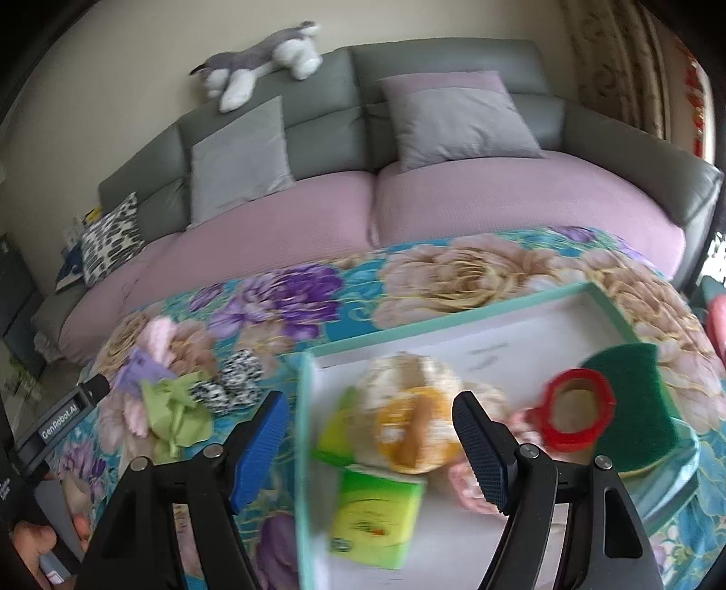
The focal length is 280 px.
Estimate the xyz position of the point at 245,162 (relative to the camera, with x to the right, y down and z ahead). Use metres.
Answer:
(-0.386, -0.499, 0.714)

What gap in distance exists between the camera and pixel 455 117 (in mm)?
566

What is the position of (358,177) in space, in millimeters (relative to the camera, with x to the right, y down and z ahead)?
(-30, -434, 765)

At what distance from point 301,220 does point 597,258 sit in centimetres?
52.9

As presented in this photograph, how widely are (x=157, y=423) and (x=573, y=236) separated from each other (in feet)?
1.911

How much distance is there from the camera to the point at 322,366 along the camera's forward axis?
255 mm

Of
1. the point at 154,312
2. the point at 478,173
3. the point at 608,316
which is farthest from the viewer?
the point at 478,173

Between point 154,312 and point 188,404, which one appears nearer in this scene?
point 188,404

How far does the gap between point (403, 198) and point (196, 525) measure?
0.578 metres

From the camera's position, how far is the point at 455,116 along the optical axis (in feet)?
1.856

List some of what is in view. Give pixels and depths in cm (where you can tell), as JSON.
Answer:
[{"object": "green tissue pack", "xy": [377, 518], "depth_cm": 13.1}, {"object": "mint-rimmed tray", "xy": [454, 313]}, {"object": "green sponge", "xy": [635, 400]}, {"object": "red ring", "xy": [576, 409]}]

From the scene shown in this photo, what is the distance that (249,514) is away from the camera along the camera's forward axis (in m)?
0.174

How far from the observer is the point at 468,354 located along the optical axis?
0.230 meters

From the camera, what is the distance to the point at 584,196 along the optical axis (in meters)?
0.392

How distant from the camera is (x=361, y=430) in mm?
168

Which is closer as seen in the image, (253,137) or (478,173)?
(478,173)

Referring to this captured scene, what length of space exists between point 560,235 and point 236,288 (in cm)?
50.3

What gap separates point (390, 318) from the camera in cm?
28.7
